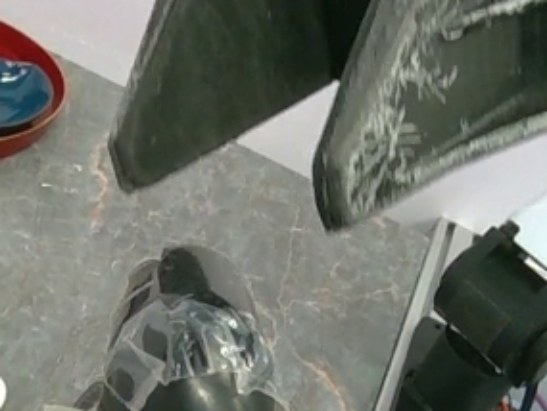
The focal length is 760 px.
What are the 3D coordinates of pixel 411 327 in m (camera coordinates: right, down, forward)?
(0.118, 0.106, 0.658)

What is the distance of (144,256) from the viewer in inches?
23.83

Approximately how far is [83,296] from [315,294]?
206 mm

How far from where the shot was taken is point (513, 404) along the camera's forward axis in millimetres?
611

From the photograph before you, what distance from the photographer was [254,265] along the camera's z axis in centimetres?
65.0

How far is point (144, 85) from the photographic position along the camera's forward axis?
0.160 meters

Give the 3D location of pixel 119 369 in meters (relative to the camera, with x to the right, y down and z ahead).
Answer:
(-0.022, 0.023, 0.104)

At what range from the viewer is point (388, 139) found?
0.128 metres

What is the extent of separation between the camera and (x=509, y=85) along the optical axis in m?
0.156

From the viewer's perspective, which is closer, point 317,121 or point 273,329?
point 273,329

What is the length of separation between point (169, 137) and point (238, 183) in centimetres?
59.0

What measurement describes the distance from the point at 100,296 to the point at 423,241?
1.236 feet

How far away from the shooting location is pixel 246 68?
184mm

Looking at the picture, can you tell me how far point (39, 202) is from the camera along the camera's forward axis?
0.613 metres

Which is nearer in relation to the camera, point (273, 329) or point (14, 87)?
point (273, 329)

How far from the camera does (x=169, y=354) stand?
10.1 centimetres

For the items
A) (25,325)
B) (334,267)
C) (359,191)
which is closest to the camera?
(359,191)

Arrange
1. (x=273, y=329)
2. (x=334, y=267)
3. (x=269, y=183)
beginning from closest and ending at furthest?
1. (x=273, y=329)
2. (x=334, y=267)
3. (x=269, y=183)

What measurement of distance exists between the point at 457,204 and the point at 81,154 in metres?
0.402

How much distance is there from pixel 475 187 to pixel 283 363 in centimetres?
36.1

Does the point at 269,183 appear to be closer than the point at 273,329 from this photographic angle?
No

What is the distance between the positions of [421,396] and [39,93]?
0.439 metres

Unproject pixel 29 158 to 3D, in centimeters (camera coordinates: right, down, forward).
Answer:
(-21.7, -4.2, 66.0)
